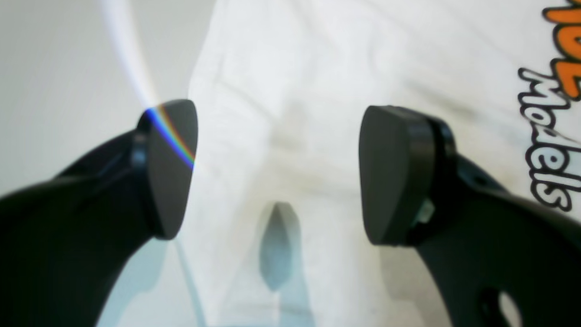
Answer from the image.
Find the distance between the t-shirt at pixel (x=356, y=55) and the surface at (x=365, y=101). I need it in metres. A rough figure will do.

0.03 m

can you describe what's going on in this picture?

two dark gripper fingers reach in from the left and right over a wrinkled piece of white fabric, which looks like a t-shirt. there's orange and black-outlined lettering printed near the right edge. the fabric lies on a pale surface, with a streak of light showing rainbow colours on the left.

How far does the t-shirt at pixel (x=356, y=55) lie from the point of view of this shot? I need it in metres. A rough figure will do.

0.22 m

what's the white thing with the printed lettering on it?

white fabric, probably a t-shirt

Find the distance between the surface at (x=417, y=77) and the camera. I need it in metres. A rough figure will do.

0.22 m

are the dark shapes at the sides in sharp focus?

no, they're a bit blurry

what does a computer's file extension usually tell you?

what type of file it is

